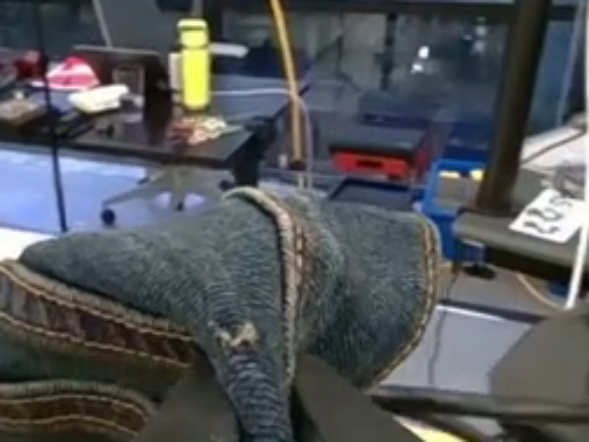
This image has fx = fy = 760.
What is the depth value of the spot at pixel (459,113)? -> 3528 millimetres
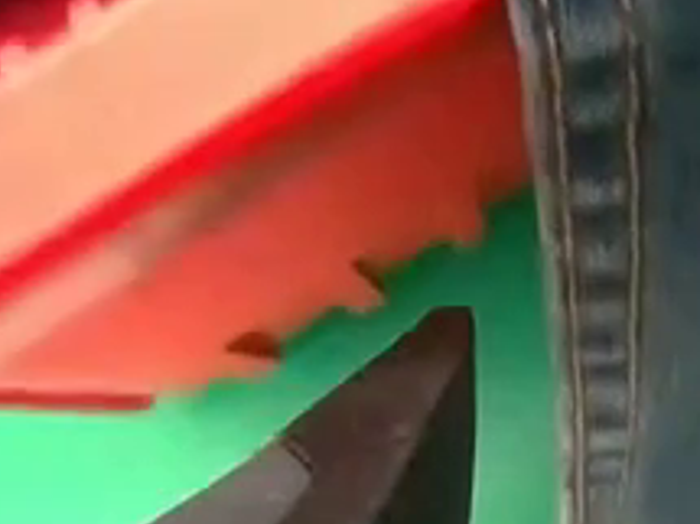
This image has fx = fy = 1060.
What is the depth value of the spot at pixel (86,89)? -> 88 millimetres
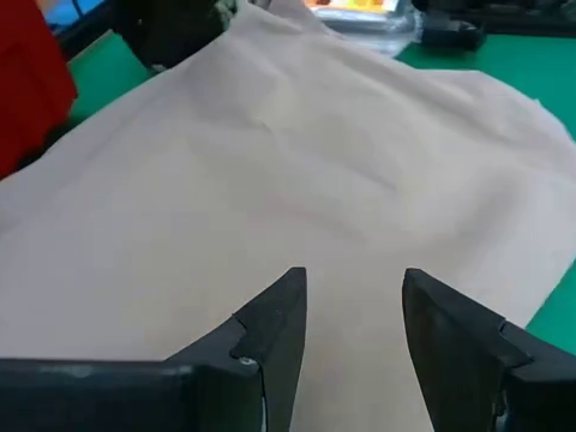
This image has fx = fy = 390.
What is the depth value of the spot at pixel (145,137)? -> 285 millimetres
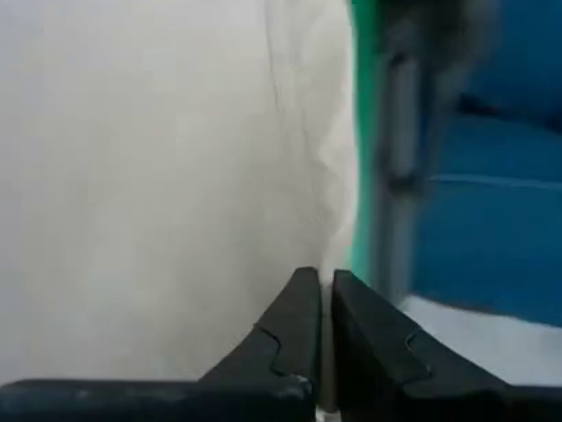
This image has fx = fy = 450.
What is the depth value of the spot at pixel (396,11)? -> 176 millimetres
